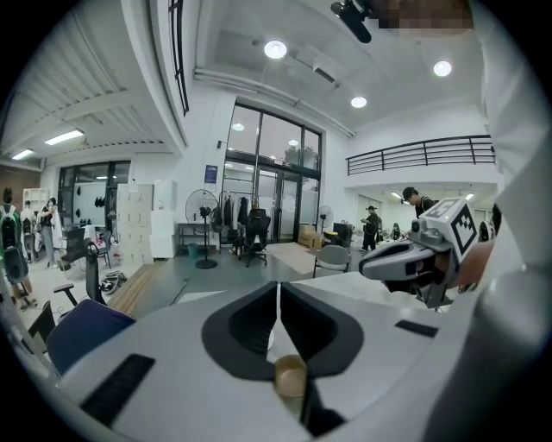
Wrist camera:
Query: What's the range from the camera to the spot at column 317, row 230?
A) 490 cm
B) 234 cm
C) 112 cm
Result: A) 490 cm
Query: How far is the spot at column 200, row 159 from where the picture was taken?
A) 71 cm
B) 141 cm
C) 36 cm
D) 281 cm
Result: D) 281 cm
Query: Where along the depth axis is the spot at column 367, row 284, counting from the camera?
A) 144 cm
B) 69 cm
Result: B) 69 cm
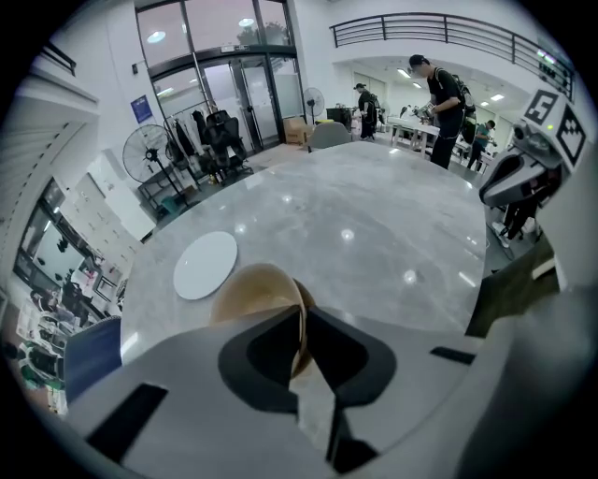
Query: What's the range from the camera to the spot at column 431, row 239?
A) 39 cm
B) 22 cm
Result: B) 22 cm
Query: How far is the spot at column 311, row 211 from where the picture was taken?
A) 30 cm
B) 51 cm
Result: A) 30 cm
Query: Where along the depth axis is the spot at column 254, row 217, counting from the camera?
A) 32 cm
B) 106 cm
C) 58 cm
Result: A) 32 cm
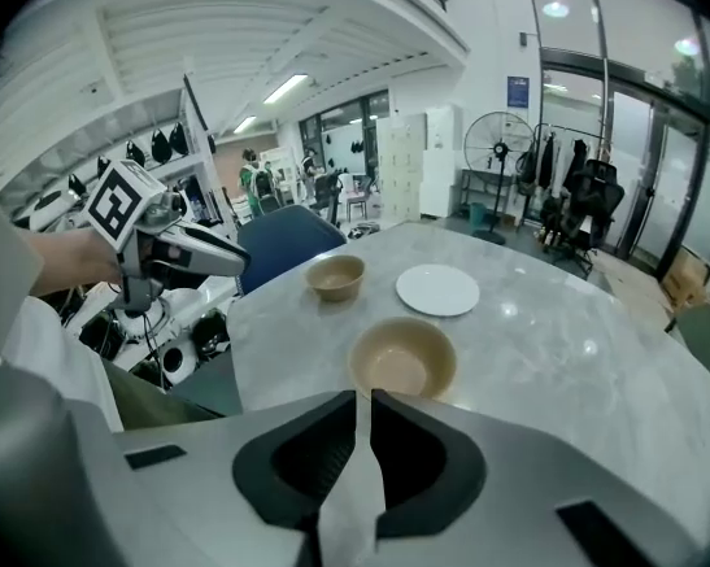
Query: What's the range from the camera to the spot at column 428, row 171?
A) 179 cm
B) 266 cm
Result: B) 266 cm
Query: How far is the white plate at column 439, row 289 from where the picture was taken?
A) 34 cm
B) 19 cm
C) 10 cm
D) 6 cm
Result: A) 34 cm
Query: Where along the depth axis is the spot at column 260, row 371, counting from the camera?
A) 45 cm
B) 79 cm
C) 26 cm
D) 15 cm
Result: C) 26 cm
